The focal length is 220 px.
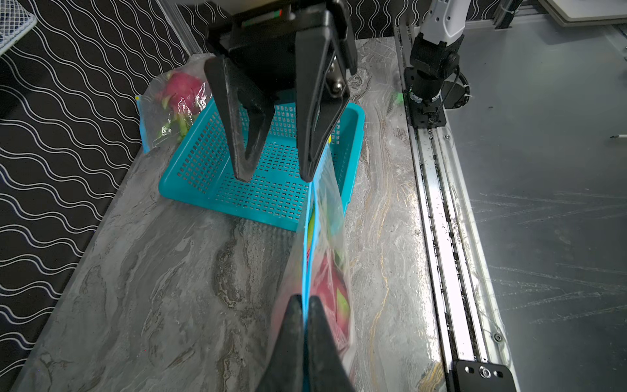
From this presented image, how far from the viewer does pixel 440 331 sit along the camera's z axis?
13.25 inches

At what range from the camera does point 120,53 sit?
58.0cm

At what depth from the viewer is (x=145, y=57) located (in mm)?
650

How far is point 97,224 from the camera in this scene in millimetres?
537

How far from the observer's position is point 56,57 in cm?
45.9

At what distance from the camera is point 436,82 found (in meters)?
0.48

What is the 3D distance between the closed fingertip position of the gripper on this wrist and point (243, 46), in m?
0.15

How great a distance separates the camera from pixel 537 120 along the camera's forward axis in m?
0.47

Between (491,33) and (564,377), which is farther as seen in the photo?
(491,33)

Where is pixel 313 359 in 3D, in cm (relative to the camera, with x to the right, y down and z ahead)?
(0.1, 4.7, 6.4)

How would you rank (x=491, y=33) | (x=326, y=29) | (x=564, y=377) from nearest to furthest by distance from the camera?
(x=326, y=29)
(x=564, y=377)
(x=491, y=33)

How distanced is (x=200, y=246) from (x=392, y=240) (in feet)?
1.26

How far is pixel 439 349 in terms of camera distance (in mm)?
328

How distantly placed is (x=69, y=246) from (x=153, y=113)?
33.2cm

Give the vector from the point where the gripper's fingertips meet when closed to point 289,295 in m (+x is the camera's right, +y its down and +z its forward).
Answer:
(-0.010, 0.002, 0.017)

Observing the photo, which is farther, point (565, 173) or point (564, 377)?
point (565, 173)

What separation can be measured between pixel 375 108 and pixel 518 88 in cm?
33.0

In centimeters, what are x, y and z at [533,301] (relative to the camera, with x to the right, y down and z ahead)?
(34.3, 16.6, 33.4)

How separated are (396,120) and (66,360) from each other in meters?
0.79

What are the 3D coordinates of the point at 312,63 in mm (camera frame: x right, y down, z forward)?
(2, -64, 123)

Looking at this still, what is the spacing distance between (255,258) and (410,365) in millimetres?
298

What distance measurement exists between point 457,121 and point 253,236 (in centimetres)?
51.2

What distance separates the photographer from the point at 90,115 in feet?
1.71

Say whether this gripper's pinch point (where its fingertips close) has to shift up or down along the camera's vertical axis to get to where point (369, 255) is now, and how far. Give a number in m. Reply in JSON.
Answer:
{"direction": "down", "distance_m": 0.069}

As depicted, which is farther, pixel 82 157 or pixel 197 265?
pixel 82 157

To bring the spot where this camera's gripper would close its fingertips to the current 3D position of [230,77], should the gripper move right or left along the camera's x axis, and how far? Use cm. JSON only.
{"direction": "left", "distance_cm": 5.3}

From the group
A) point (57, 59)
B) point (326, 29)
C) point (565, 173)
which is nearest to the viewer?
point (326, 29)
